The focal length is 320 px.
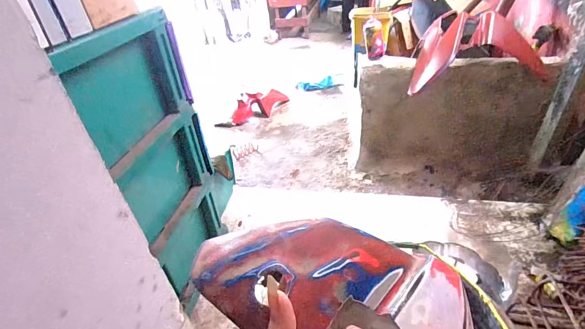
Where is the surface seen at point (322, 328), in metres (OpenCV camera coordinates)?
(0.022, 0.119, 0.233)

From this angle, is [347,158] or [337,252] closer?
[337,252]

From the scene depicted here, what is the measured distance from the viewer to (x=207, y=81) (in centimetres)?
230.4

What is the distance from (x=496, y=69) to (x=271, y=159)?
96.1 centimetres

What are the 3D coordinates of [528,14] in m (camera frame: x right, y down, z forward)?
(1.059, -0.674, 1.447)

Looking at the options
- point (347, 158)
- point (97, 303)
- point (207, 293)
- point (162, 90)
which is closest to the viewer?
point (207, 293)

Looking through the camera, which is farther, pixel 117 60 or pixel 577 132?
pixel 577 132

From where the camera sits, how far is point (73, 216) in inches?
11.24

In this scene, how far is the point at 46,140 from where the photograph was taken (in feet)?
0.856

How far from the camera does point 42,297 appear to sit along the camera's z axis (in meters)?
0.253

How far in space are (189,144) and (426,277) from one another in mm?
606

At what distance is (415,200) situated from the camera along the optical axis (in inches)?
45.21

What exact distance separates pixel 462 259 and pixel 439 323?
2.378 ft

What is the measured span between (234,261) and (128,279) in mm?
194

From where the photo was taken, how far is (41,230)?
0.255 m

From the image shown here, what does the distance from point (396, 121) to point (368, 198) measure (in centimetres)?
32.0

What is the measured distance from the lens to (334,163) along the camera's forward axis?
145.1 centimetres

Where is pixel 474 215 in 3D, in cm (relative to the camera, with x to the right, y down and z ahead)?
(58.0, 16.1, 102.4)

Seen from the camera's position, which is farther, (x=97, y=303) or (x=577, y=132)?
(x=577, y=132)

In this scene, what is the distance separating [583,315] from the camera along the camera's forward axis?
2.328ft

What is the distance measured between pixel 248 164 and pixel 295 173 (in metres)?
0.260

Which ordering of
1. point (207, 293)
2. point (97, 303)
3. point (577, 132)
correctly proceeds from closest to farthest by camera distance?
point (207, 293)
point (97, 303)
point (577, 132)

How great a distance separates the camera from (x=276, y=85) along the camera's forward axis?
7.466 feet
